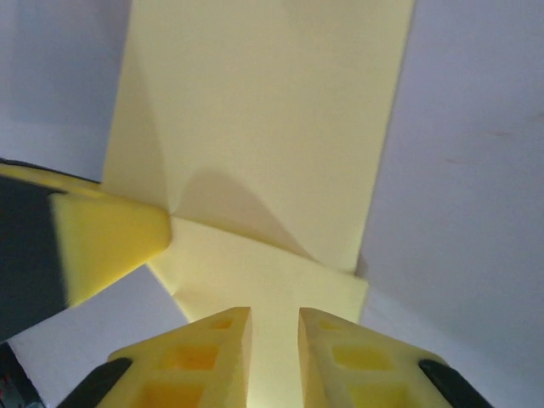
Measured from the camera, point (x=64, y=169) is 21 cm away.
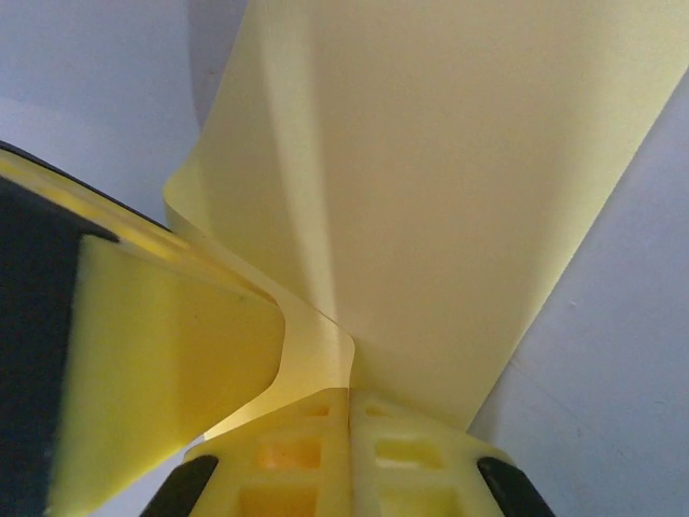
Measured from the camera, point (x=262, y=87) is 11 cm away.
